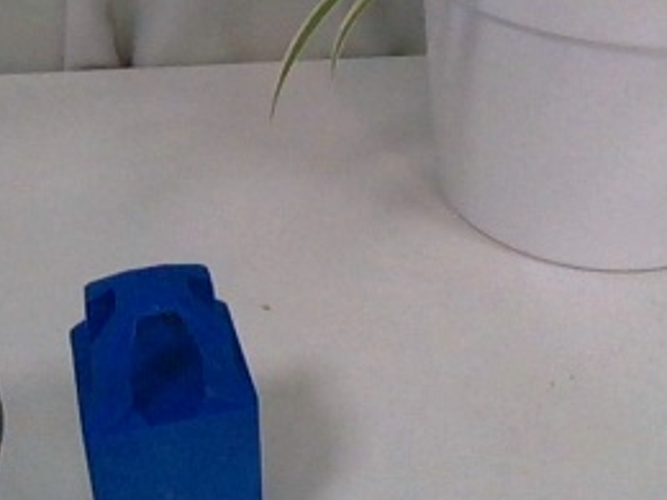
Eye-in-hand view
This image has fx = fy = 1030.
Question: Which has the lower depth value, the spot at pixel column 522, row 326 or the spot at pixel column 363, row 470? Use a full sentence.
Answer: The nearer to the camera, of the spot at pixel column 522, row 326 and the spot at pixel column 363, row 470, is the spot at pixel column 363, row 470.

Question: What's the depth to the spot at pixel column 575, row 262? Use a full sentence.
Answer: Measured from the camera, the spot at pixel column 575, row 262 is 0.429 metres away.

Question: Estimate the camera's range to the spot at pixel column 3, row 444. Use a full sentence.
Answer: The spot at pixel column 3, row 444 sits 0.350 metres from the camera.

